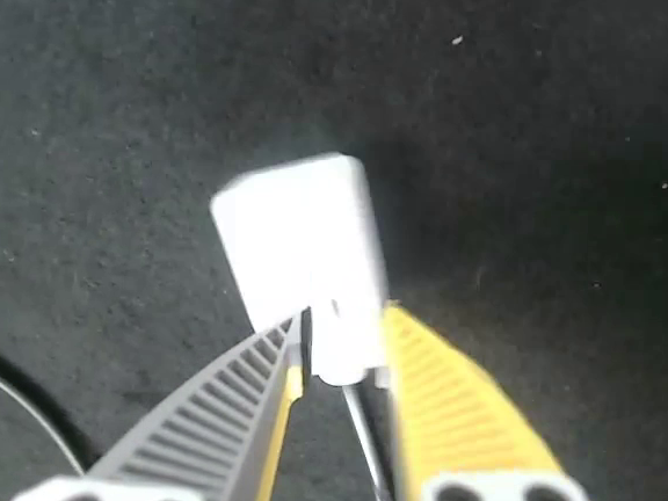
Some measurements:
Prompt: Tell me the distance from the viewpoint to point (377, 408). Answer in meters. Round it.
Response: About 0.15 meters

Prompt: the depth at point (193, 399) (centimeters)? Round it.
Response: About 10 centimeters

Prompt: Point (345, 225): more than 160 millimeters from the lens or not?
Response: No

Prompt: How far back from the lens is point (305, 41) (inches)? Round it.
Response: About 5 inches

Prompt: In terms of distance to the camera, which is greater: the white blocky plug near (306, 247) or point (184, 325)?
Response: Point (184, 325)

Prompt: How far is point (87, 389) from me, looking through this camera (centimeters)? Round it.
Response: About 16 centimeters

